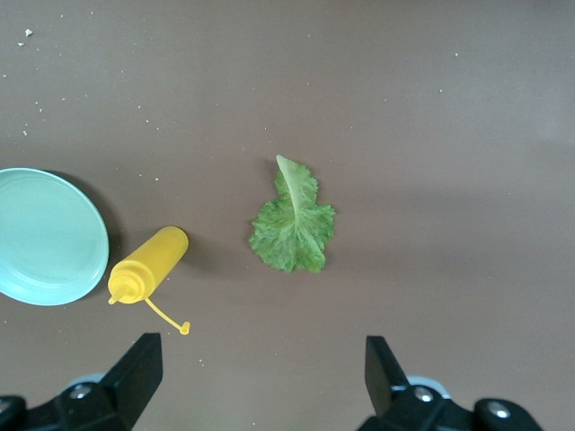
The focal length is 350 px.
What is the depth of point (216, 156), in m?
0.47
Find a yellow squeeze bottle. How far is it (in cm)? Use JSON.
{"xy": [137, 276], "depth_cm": 35.4}
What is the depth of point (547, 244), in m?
0.51
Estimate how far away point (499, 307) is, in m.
0.53
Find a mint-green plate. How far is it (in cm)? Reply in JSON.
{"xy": [55, 249], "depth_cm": 49.5}
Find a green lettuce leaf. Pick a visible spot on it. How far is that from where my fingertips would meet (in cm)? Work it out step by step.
Where the fingertips would meet: pixel (266, 343), depth: about 16.4 cm
Green lettuce leaf: pixel (294, 228), depth: about 47.4 cm
Ahead = object depth - fingertip depth = 47.4 - 16.4 = 31.0 cm
Right of the fingertips: about 1.7 cm
Down from the fingertips: about -4.4 cm
Distance = sqrt(ahead^2 + right^2 + down^2) = sqrt(31.0^2 + 1.7^2 + (-4.4)^2) = 31.4 cm
